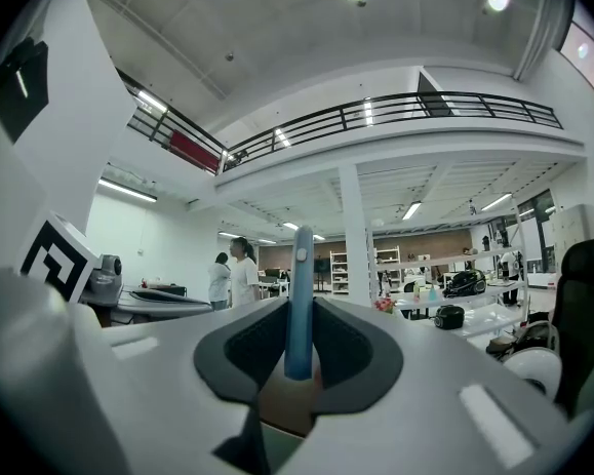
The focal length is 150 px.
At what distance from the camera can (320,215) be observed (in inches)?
168.06

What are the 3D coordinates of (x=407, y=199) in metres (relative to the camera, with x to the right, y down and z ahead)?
(2.522, -0.839, 2.988)

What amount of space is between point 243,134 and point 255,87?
2.329 meters

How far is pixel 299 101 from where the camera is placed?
11.993 feet

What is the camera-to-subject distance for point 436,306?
1.134 m

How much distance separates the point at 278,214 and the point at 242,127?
11.424ft

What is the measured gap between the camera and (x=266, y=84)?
2.593 meters

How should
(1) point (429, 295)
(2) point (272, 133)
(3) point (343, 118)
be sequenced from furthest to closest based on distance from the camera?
(2) point (272, 133) > (3) point (343, 118) > (1) point (429, 295)

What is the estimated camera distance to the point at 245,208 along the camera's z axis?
11.264 feet

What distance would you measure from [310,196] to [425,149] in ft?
7.023

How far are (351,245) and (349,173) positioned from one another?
80.2 cm

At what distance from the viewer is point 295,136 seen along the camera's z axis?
7.171 ft

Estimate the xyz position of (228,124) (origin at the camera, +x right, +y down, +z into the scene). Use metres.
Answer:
(-1.863, -2.951, 3.344)

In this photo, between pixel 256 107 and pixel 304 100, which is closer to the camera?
pixel 256 107

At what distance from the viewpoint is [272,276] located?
518.0cm

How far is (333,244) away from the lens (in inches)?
229.52

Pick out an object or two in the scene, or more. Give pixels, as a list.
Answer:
- knife (300,298)

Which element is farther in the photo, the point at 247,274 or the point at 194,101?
the point at 194,101
